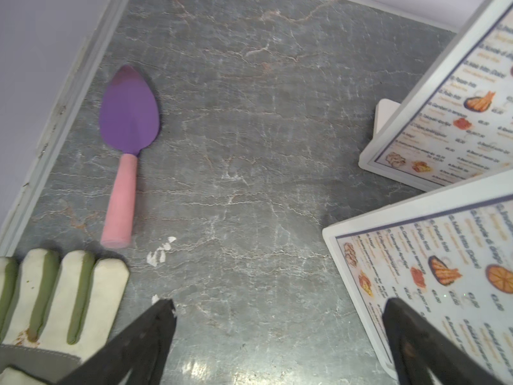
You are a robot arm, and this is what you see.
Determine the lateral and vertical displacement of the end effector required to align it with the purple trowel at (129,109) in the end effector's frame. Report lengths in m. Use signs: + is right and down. (-0.185, -0.049)
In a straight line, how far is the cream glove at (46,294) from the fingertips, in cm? 28.0
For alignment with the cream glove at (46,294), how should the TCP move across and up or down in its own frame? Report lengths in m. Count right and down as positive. (-0.241, 0.107)
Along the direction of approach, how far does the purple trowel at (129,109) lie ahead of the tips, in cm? 22.7
